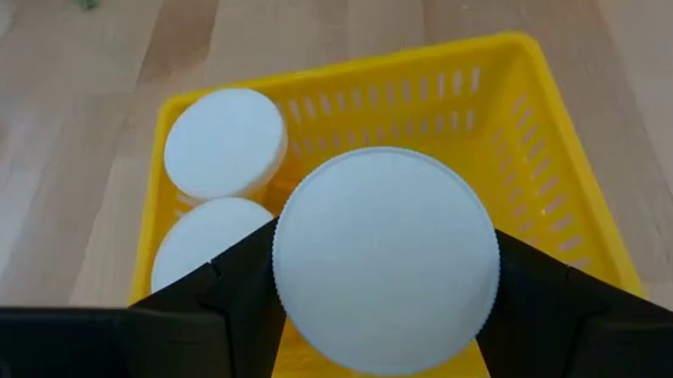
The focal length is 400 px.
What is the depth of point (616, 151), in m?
0.182
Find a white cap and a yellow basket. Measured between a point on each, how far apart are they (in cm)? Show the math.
White cap: pixel (388, 254), depth ≈ 7.8 cm
Yellow basket: pixel (458, 100), depth ≈ 17.1 cm
Offset in the image plane ≈ 6.4 cm
Depth offset = 17.1 − 7.8 = 9.3 cm
Straight-line distance = √(offset in the image plane² + depth offset²) = √(6.4² + 9.3²) = 11.3 cm
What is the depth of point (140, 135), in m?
0.240
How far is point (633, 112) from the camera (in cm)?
18.9
